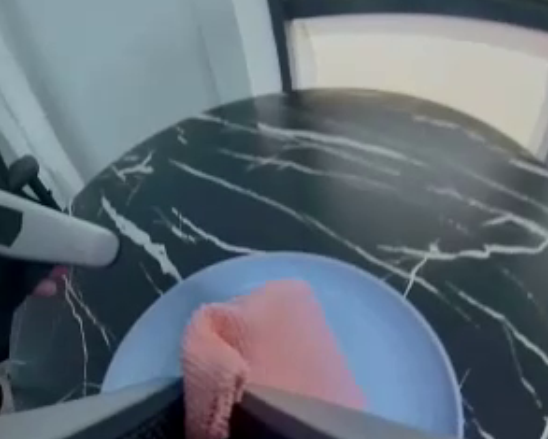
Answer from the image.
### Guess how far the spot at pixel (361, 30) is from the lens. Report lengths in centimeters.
approx. 78 cm

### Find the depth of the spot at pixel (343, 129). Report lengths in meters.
approx. 0.48 m

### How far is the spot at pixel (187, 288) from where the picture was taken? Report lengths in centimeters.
approx. 24 cm

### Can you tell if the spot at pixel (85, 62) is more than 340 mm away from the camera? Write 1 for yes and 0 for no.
1

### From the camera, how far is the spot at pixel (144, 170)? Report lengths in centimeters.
approx. 47 cm

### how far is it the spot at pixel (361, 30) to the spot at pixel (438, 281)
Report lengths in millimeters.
approx. 828 mm

